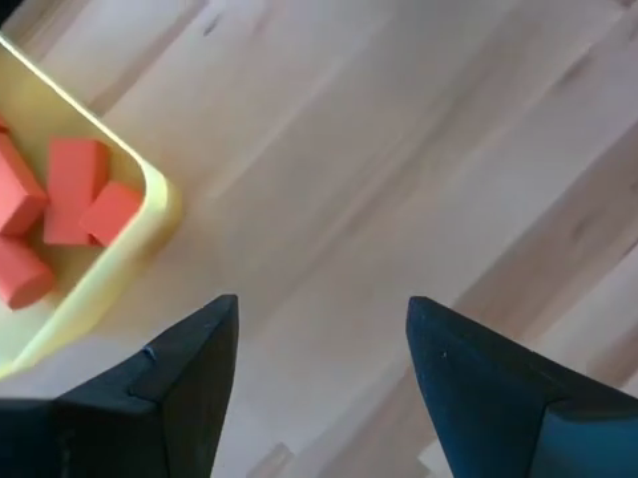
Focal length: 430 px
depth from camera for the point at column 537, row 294 23.3 centimeters
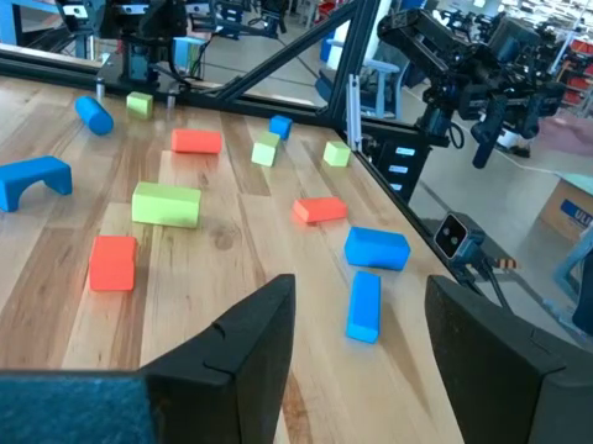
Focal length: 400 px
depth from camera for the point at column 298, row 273 38.9 centimeters
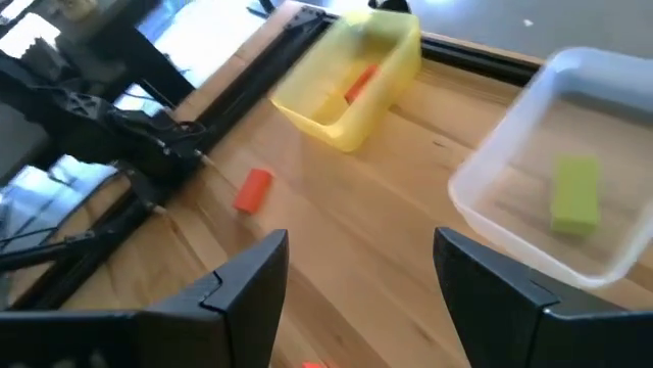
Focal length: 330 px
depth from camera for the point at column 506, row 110 37.2 centimeters
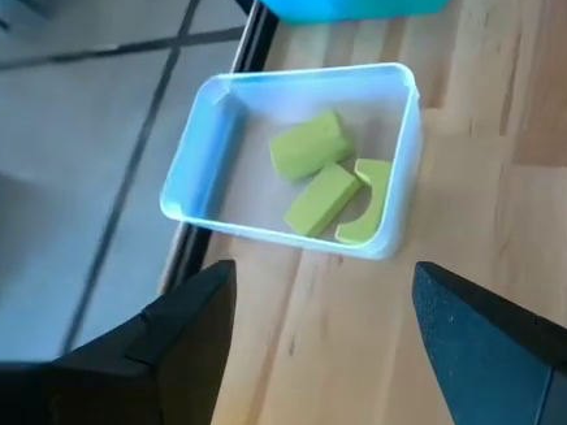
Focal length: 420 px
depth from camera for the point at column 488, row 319 7.5 centimeters
